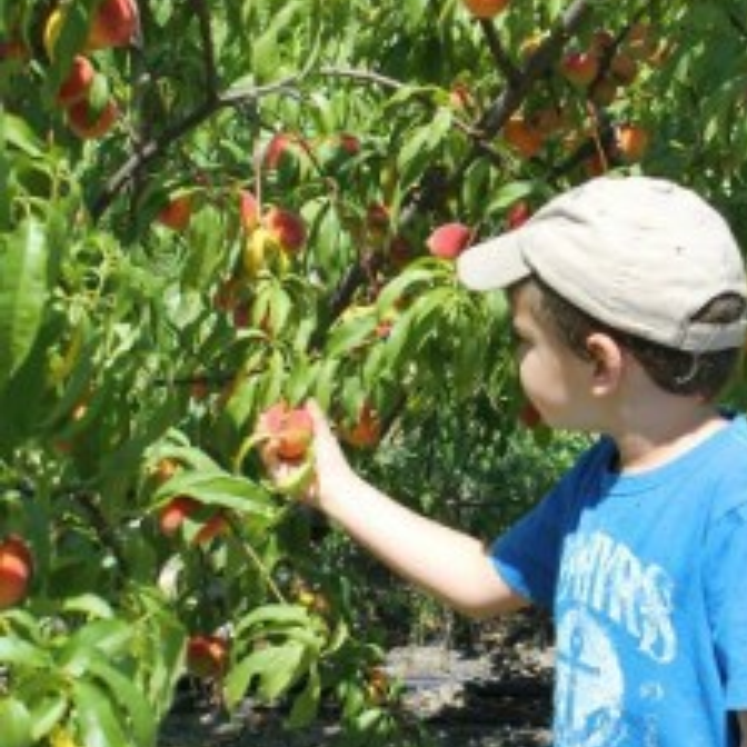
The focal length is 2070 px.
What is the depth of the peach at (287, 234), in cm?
233.4
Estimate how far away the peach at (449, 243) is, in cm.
235.0
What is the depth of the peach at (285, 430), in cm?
205.3
